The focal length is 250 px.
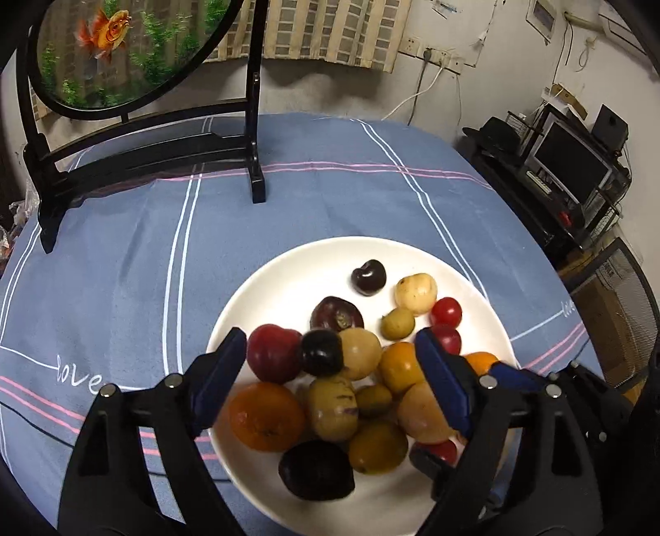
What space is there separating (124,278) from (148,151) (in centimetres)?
17.9

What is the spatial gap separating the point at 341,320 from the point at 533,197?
3.480ft

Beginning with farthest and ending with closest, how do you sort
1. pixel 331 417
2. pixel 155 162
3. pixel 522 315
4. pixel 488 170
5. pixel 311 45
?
pixel 488 170 → pixel 311 45 → pixel 155 162 → pixel 522 315 → pixel 331 417

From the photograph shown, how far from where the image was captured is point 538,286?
10.77 inches

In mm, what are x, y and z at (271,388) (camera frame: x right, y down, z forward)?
(-33, 73, 130)

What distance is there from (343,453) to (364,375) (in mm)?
57

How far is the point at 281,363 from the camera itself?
0.471ft

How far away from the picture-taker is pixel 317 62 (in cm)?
71.1

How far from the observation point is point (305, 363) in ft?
0.46

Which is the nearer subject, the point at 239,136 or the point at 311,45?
the point at 239,136

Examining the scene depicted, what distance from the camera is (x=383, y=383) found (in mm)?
167

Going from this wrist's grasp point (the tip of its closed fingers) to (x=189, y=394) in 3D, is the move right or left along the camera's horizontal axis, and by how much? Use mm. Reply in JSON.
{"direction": "left", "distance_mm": 46}

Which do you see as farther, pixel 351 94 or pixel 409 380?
pixel 351 94

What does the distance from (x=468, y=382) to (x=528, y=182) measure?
1.07 m

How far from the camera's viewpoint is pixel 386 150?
15.81 inches

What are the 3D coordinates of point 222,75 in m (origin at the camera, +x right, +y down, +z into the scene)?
(-0.377, -0.659, 0.657)

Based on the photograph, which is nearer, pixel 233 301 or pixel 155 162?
pixel 233 301

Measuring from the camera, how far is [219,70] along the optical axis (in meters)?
0.64

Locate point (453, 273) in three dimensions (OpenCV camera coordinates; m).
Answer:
(0.123, 0.012, 0.230)

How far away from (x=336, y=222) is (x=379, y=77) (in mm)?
874

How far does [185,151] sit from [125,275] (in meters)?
0.18

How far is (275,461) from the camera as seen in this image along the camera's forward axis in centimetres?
12.8

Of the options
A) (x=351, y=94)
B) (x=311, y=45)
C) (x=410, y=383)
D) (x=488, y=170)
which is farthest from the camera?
(x=488, y=170)

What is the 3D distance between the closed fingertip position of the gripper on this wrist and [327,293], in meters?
0.09

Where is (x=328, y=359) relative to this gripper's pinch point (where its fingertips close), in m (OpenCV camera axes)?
(0.000, 0.022, 0.009)

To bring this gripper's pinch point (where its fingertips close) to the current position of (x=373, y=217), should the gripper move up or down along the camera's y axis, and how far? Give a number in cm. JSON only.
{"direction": "up", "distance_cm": 8.8}

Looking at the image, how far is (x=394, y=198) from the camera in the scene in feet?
1.06
